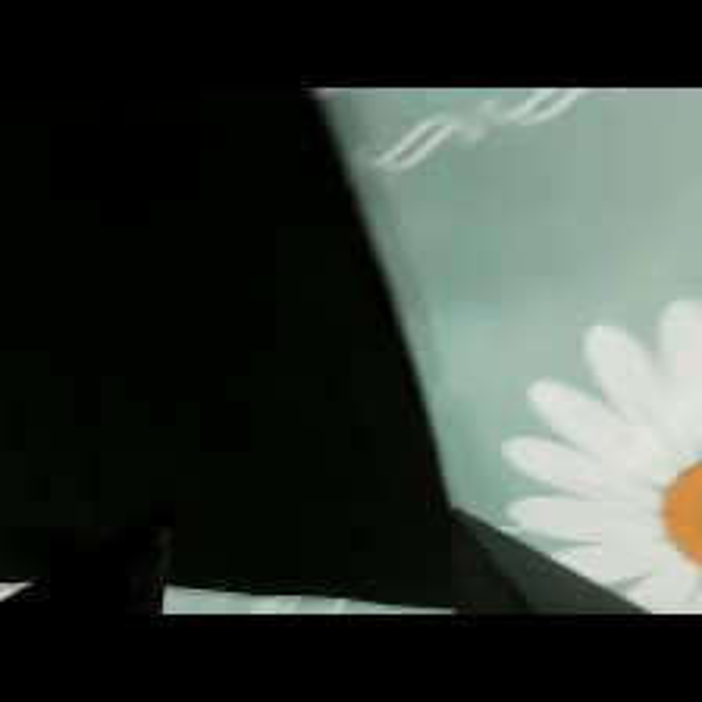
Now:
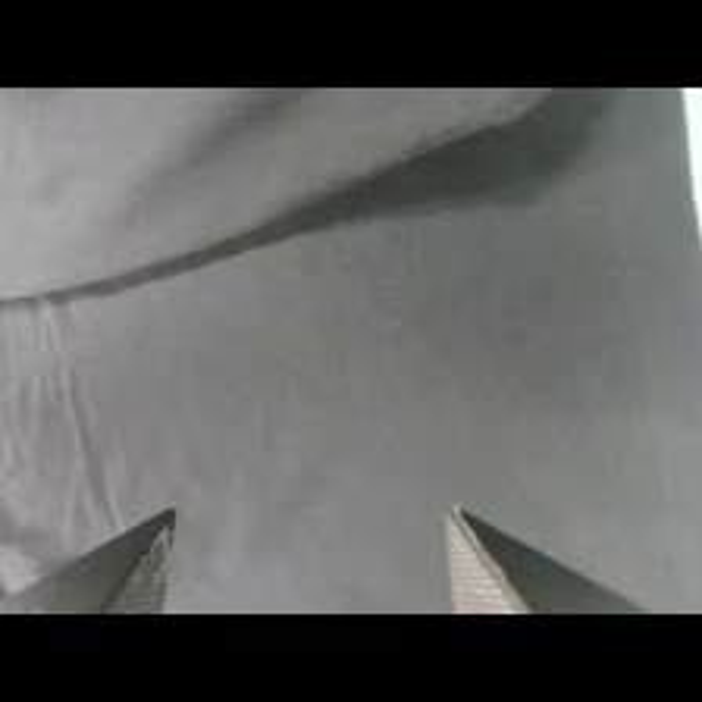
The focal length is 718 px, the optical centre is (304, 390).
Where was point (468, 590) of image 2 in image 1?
moved
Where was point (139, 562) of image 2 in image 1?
on the gripper
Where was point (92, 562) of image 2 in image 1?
on the gripper
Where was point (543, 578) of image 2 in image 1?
on the gripper
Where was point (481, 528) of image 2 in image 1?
on the gripper
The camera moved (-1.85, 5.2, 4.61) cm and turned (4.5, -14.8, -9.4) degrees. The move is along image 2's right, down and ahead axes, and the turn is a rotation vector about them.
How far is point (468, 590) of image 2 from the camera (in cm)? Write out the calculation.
In image 1: it moved, so can't triangulate
Depth ≈ 17.8 cm
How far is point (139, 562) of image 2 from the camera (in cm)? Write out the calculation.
In image 1: it moves with the camera, so can't triangulate
Depth ≈ 16.2 cm
